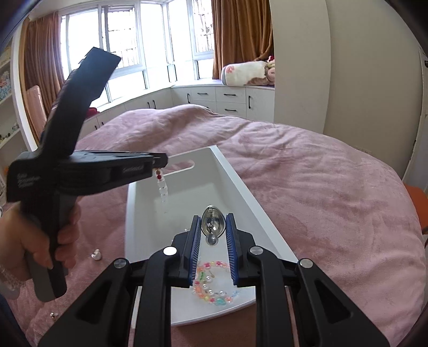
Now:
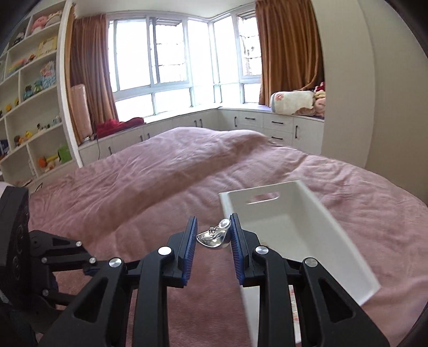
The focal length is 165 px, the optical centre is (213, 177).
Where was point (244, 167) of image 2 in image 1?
[175, 141]
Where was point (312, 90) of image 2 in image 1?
[265, 60]
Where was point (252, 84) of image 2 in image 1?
[206, 60]
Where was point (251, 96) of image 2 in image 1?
[205, 72]
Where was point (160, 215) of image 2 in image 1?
[94, 198]
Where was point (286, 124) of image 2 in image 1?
[238, 95]
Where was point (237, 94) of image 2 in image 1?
[191, 71]
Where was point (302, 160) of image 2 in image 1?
[242, 127]
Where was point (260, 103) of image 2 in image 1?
[214, 77]
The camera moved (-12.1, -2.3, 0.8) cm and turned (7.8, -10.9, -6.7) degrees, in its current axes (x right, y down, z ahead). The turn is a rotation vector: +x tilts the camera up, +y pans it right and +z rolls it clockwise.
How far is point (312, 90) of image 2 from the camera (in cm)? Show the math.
In image 1: (265, 60)
Lens distortion: too large to triangulate
Estimated depth: about 133.8 cm
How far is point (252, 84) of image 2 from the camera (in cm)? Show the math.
In image 1: (206, 60)
Lens distortion: too large to triangulate
Estimated depth: about 220.7 cm
